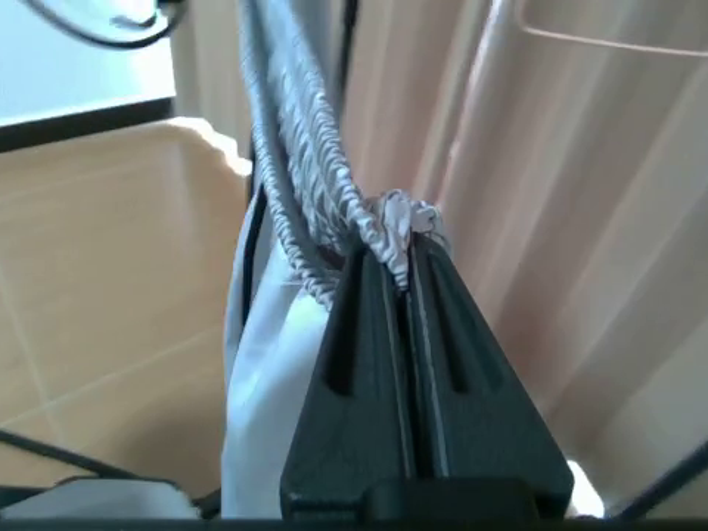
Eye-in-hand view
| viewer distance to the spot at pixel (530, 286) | 890 mm |
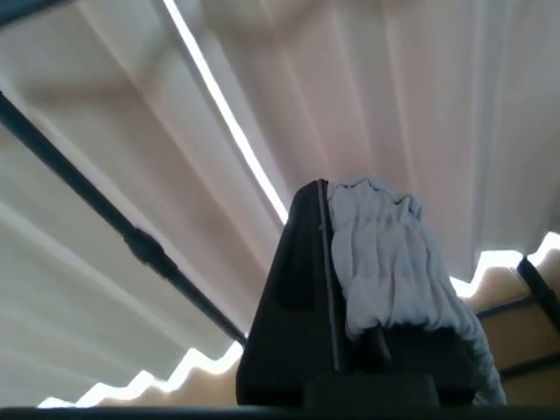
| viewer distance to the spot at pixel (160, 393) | 1255 mm |
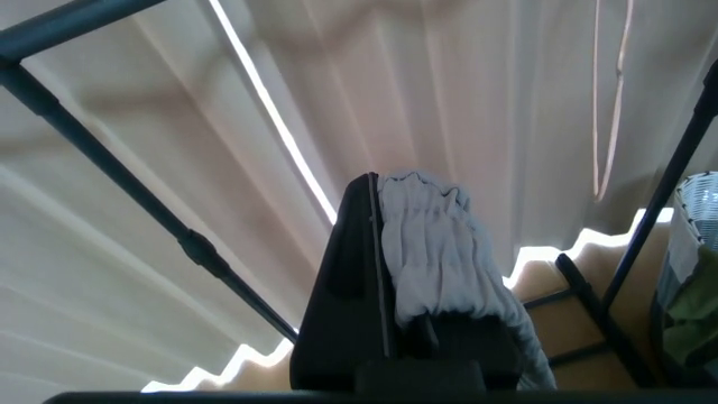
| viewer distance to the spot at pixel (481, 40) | 566 mm |
